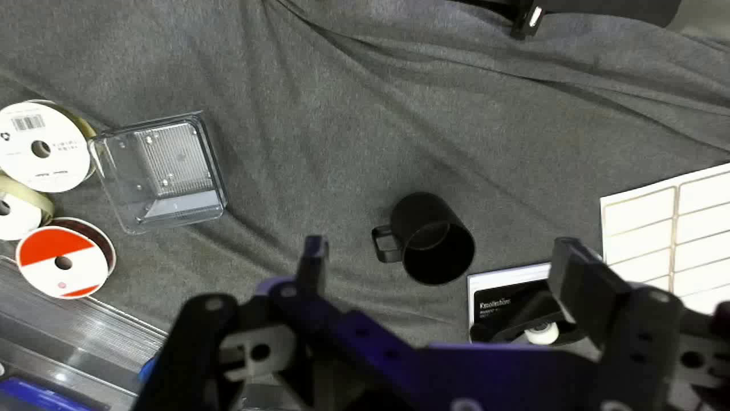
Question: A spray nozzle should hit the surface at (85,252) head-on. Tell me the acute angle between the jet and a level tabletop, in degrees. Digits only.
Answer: 87

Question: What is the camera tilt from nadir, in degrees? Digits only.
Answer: 25

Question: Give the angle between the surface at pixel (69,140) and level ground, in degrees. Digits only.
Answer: 2

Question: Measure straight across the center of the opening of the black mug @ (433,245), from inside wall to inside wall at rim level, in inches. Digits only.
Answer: 3

